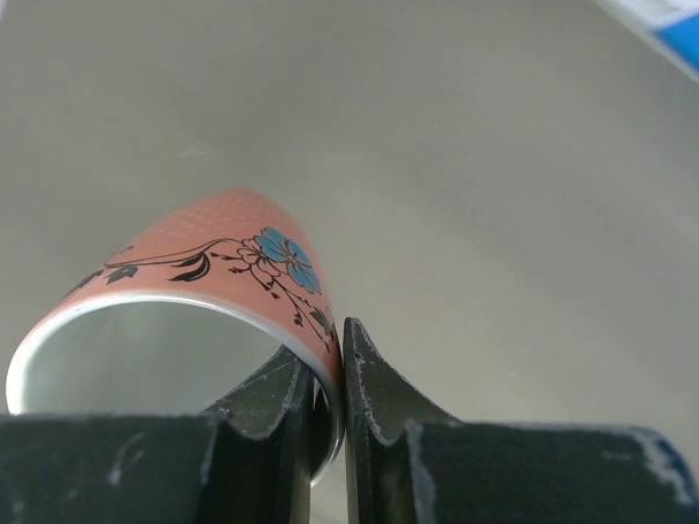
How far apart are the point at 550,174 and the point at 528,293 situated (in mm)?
79

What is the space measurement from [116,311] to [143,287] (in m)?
0.05

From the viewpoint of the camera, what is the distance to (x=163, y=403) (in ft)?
0.48

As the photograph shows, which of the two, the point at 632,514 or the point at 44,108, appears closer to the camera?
the point at 632,514

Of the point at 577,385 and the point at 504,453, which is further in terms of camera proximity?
the point at 577,385

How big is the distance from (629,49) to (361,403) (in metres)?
0.28

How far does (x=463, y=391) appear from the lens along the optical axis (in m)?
0.33

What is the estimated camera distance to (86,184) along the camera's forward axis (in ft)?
1.02

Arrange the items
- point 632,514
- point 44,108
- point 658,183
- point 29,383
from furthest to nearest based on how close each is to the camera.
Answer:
point 44,108 → point 658,183 → point 29,383 → point 632,514

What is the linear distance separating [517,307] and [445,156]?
0.369 feet

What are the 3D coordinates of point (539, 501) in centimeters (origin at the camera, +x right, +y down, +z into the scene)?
(1.3, 1.6, 3.0)

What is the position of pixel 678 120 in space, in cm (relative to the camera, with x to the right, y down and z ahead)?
(19.5, -8.4, 26.7)

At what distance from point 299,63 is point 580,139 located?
0.584ft

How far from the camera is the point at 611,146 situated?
0.27m

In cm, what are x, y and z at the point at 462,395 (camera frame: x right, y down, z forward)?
(8.2, 9.7, 32.6)

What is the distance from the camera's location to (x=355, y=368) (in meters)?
0.10

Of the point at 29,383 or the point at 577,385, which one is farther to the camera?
the point at 577,385

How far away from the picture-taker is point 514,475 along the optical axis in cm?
3.1

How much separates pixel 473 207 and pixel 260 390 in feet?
0.77

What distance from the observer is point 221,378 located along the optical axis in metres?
0.16

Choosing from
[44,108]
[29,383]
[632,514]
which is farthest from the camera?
[44,108]

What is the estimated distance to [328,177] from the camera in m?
0.29

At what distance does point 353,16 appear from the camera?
0.881 ft
